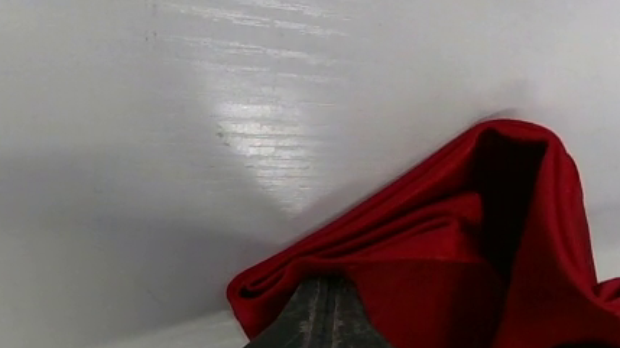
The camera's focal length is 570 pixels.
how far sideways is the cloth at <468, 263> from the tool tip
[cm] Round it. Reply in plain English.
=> I'd say 4 cm to the right.
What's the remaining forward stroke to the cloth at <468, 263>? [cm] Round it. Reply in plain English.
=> That'd be 1 cm.
